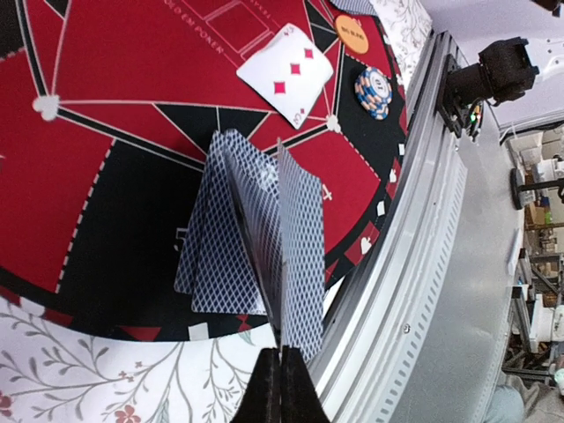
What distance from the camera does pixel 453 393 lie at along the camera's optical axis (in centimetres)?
33.0

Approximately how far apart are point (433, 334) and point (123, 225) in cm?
33.3

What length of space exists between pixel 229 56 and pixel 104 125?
0.328 feet

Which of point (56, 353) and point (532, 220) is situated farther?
point (532, 220)

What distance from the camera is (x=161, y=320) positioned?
148mm

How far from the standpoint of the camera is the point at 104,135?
0.465ft

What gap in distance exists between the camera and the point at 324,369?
20.9cm

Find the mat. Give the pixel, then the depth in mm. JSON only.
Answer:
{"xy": [133, 115], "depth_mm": 152}

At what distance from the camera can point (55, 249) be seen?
0.398 ft

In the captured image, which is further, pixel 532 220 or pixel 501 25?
pixel 532 220

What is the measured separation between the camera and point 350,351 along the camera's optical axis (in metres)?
0.23

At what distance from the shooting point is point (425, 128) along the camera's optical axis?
1.124 ft

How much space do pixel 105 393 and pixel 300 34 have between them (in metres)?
0.29

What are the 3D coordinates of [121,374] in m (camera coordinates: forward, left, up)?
(0.131, 0.086, -0.091)

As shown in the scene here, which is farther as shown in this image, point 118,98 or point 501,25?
point 501,25

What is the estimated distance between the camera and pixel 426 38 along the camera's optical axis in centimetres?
42.2

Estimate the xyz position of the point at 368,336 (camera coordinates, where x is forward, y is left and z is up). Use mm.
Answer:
(238, -78, -112)

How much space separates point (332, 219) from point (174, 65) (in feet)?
0.51
